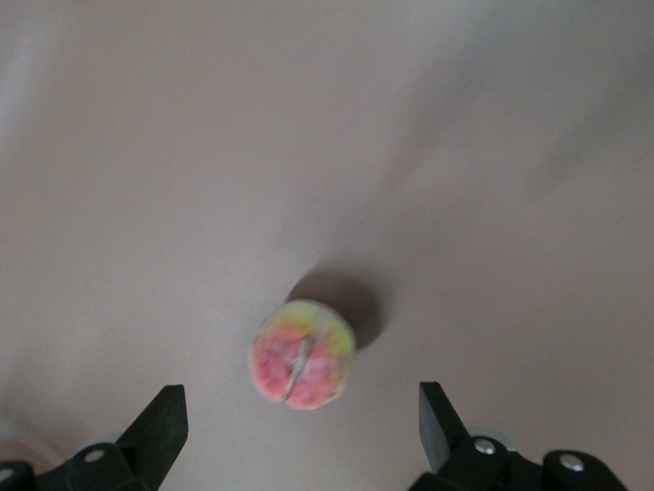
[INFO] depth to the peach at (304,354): 0.27 meters
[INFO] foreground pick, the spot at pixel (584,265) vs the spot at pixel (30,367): the spot at pixel (584,265)
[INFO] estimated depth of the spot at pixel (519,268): 0.27 meters
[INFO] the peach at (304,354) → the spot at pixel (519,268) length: 0.16 meters
